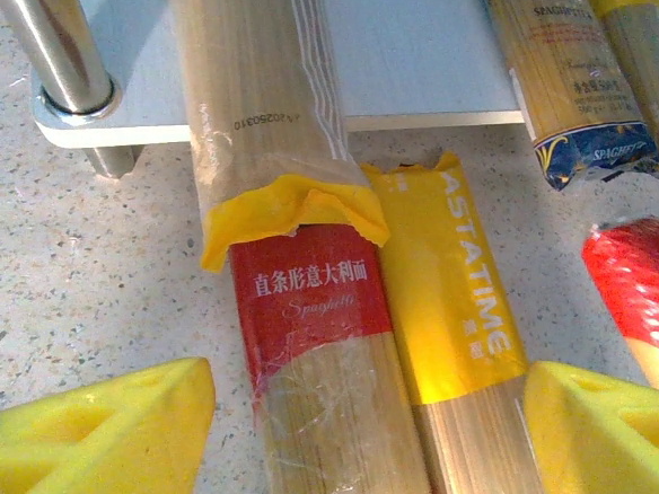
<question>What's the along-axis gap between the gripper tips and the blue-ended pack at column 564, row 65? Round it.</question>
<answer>About 8 inches</answer>
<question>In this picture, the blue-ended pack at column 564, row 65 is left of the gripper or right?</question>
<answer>Right</answer>
